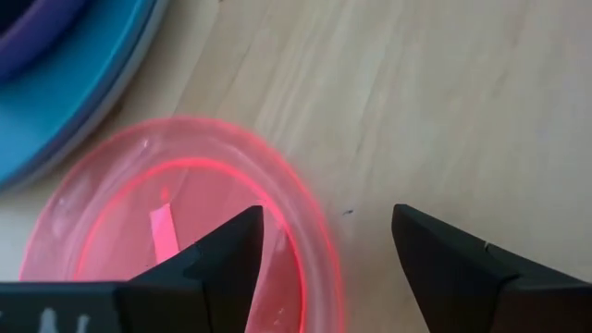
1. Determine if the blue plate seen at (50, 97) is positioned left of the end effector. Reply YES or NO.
YES
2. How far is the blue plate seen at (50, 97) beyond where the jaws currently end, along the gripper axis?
6.7 centimeters
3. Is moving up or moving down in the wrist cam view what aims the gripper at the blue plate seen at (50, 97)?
up
